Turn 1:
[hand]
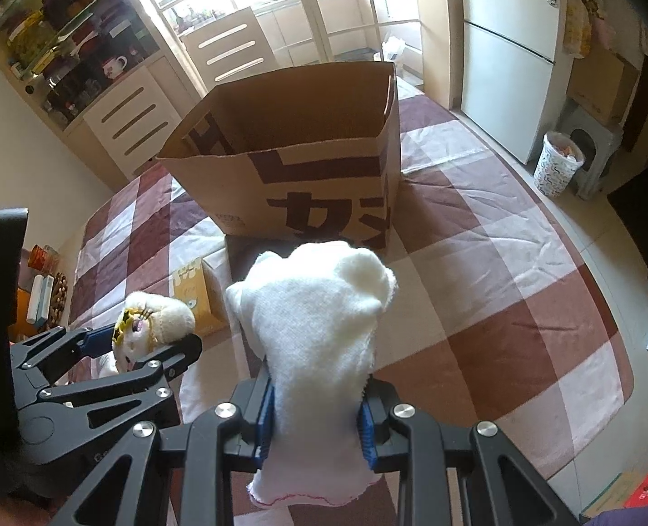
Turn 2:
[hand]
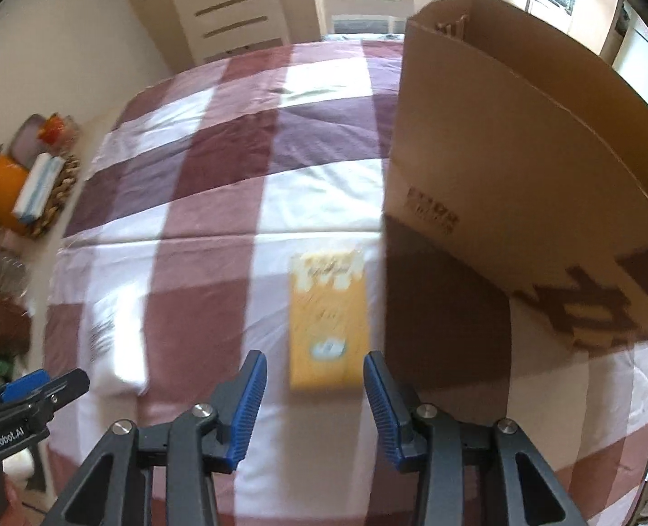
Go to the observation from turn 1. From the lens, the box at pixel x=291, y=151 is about 0.19 meters away.
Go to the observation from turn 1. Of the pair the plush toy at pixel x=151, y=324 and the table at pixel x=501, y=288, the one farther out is the table.
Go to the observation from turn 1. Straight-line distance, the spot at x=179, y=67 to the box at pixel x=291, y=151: 1.17 meters.
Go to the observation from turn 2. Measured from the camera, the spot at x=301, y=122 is 0.28 meters away.
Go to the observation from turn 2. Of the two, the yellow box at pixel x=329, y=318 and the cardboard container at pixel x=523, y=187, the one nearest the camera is the cardboard container.
